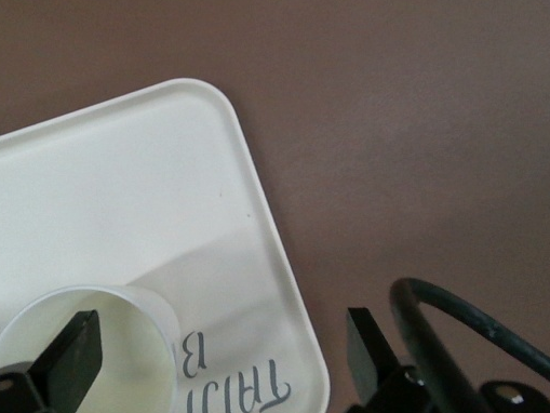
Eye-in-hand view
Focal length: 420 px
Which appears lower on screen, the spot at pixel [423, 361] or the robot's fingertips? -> the spot at pixel [423, 361]
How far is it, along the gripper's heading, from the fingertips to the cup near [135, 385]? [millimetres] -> about 61 mm
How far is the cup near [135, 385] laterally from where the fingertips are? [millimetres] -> 53 mm left
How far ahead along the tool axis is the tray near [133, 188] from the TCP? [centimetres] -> about 10.0 cm
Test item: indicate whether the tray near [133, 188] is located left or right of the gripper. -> left
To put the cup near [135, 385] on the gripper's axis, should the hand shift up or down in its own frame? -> down
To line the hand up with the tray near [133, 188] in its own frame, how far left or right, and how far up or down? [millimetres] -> 60 mm left and 33 mm up
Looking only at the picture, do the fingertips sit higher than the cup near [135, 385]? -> yes
